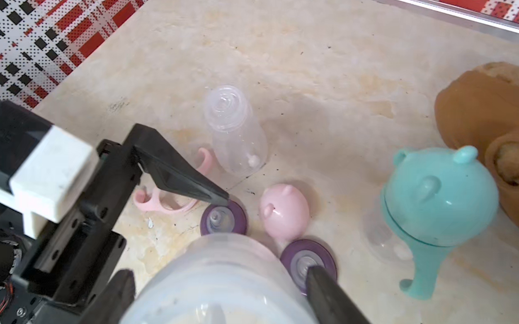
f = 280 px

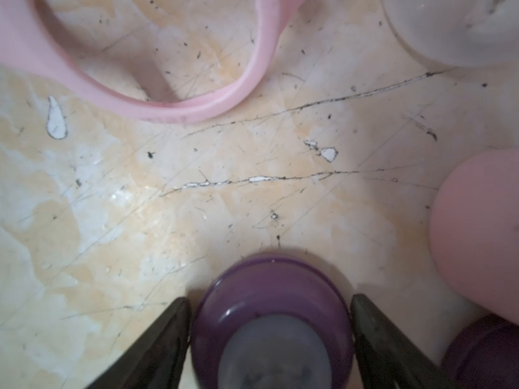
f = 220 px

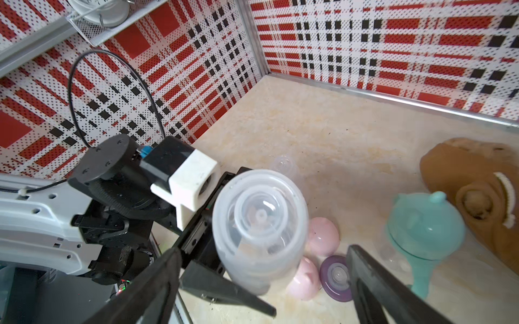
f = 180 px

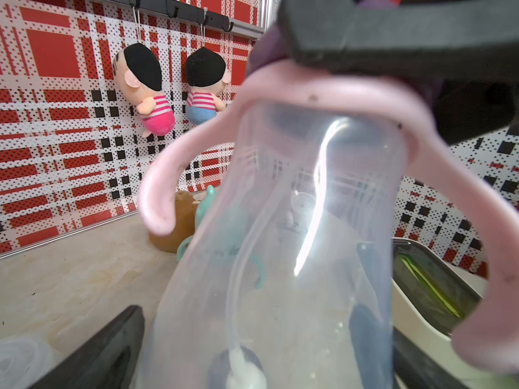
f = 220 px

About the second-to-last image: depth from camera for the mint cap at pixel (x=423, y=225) I'd estimate 7.8 inches.
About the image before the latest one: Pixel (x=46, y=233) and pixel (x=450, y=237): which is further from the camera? Pixel (x=46, y=233) sits farther back.
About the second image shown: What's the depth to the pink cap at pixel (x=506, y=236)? Its depth is about 2.7 inches.
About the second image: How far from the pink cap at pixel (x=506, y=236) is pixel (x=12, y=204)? I'd say 7.5 inches.
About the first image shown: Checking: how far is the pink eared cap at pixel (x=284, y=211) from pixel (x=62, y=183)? Just about 11.0 inches.
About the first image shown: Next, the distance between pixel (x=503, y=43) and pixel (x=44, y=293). Estimated: 25.2 inches.
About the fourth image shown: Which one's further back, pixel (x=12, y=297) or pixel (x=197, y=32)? Pixel (x=197, y=32) is deeper.
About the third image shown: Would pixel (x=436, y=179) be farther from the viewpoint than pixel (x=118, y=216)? yes
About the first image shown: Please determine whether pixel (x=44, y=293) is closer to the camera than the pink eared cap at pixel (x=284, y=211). yes
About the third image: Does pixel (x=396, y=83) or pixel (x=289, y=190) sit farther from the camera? Pixel (x=396, y=83) is further.
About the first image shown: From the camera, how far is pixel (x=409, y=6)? The depth is 21.3 inches.
